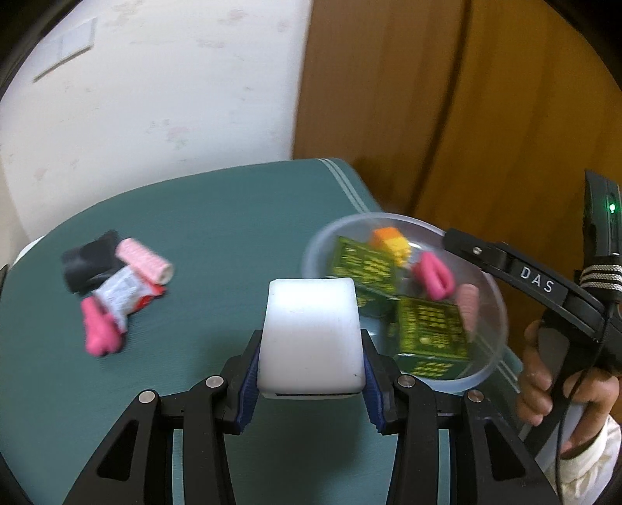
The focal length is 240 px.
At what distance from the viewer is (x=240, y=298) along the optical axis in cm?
22.6

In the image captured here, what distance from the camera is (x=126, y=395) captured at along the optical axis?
140 mm

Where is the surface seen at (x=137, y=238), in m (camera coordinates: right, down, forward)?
(-0.217, -0.042, 0.232)

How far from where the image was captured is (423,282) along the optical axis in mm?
222

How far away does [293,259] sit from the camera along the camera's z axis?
0.870 feet

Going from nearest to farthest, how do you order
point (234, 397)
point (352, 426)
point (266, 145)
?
1. point (234, 397)
2. point (352, 426)
3. point (266, 145)

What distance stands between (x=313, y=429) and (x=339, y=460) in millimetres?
34

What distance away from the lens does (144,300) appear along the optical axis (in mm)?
195

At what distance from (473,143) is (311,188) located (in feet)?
0.75

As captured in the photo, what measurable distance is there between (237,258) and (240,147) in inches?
16.34

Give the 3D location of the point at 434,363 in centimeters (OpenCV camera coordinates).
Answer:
(9.1, 6.9, 15.8)

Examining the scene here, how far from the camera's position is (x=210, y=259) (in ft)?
0.80

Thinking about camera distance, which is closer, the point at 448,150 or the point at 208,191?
the point at 448,150

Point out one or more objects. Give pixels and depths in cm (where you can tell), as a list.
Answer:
- brown wooden door (467, 117): 19.9 cm
- black roll (88, 260)
- white rounded block (311, 334): 10.6 cm
- wallpapered wall (156, 97): 32.3 cm
- white sachet (119, 293): 17.4 cm
- clear plastic bowl (500, 307)

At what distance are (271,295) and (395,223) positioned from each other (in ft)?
0.75

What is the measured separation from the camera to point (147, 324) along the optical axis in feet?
0.62

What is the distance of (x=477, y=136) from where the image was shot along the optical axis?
0.655 ft

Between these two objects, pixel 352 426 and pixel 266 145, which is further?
pixel 266 145
